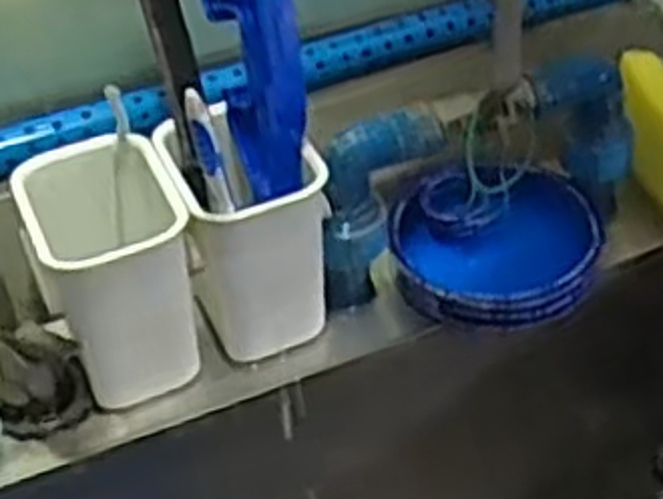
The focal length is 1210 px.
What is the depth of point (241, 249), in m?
0.615
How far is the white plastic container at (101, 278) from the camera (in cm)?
62.2
